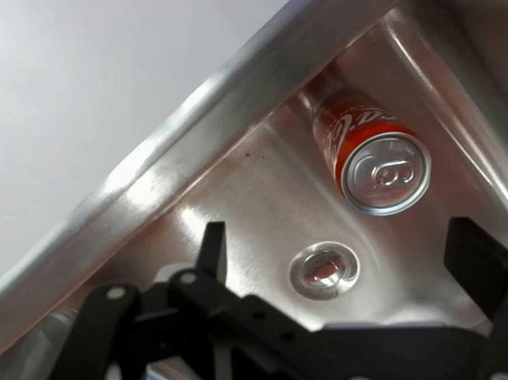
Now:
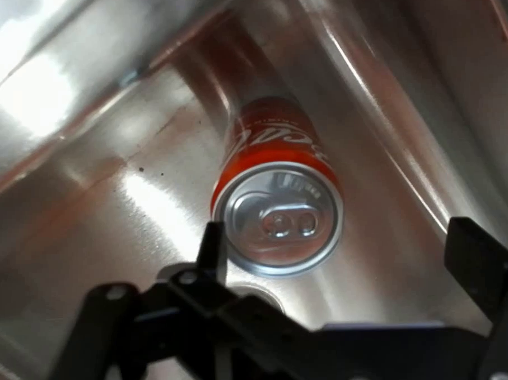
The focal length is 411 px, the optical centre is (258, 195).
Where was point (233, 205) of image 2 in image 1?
[354, 167]
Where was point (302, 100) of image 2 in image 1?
[371, 88]
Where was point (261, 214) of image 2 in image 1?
[374, 171]
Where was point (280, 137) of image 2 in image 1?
[377, 116]
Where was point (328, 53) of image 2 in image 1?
[392, 50]
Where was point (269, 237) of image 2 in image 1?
[380, 186]
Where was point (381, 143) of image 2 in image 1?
[434, 115]
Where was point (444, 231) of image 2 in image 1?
[487, 179]
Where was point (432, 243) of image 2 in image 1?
[477, 190]
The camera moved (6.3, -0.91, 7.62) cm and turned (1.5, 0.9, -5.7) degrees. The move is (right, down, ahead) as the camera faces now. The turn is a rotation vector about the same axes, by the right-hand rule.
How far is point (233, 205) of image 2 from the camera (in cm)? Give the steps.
Same point in image 1: (354, 167)
Lens distortion: small
With the camera's turn undone = (354, 167) rotated by (-1.5, -0.9, 5.7) degrees = (349, 187)
Disparity in x = 349 - 233 = 116 px
Pixels from centre = 349 - 258 = 91 px
Depth = (focal length * move right - pixels from centre * move ahead) / disparity = (411 * 6.3 - 91 * 7.62) / 116 = (2589.3 - 693.42) / 116 = 1895.88 / 116 = 16.3 cm
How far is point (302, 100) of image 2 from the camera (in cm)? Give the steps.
Same point in image 1: (371, 88)
Lens distortion: small
With the camera's turn undone = (371, 88) rotated by (-1.5, -0.9, 5.7) degrees = (373, 111)
Disparity in x = 373 - 302 = 71 px
Pixels from centre = 373 - 258 = 115 px
Depth = (focal length * move right - pixels from centre * move ahead) / disparity = (411 * 6.3 - 115 * 7.62) / 71 = (2589.3 - 876.3) / 71 = 1713 / 71 = 24.1 cm
